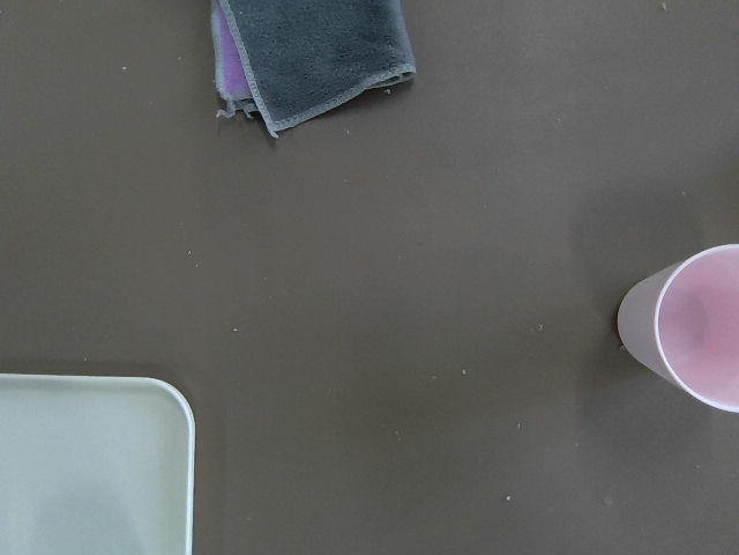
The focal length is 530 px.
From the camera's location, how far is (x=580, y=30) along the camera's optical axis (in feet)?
1.117

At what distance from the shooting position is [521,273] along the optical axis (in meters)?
0.335

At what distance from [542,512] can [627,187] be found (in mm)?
207

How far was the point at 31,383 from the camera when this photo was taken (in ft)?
1.202

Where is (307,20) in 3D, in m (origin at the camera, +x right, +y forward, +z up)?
(-0.042, 0.351, 0.168)

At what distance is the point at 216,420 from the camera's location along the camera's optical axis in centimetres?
35.2

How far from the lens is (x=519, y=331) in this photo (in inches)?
13.13

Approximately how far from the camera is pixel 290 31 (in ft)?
1.155

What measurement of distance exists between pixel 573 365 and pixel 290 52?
270 mm

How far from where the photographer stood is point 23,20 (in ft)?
1.263

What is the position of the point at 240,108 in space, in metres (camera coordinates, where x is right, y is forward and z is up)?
(-0.087, 0.358, 0.112)

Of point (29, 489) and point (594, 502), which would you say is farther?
point (29, 489)

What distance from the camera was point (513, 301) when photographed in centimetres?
33.5

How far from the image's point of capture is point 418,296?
1.122 feet

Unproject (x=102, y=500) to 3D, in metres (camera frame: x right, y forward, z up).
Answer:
(-0.180, 0.357, -0.150)

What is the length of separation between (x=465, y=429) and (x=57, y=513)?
281mm

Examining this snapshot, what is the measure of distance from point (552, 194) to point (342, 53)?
0.534 ft

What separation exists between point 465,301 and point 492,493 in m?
0.119

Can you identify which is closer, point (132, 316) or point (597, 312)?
point (597, 312)

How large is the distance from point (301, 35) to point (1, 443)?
345 millimetres
